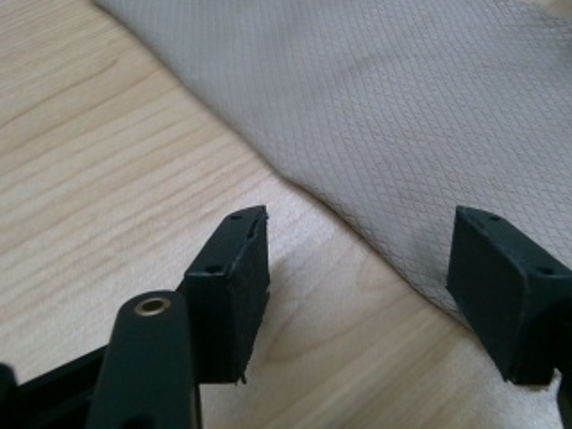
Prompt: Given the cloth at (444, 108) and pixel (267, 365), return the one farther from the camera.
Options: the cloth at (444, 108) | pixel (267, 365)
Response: the cloth at (444, 108)

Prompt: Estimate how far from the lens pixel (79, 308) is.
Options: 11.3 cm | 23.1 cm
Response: 11.3 cm

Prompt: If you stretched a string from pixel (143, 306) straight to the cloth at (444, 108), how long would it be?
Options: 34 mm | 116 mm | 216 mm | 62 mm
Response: 116 mm

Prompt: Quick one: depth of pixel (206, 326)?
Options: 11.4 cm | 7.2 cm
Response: 7.2 cm

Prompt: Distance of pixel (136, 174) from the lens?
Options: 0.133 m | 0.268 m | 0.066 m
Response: 0.133 m

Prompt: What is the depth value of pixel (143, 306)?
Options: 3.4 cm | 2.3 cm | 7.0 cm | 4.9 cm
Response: 7.0 cm

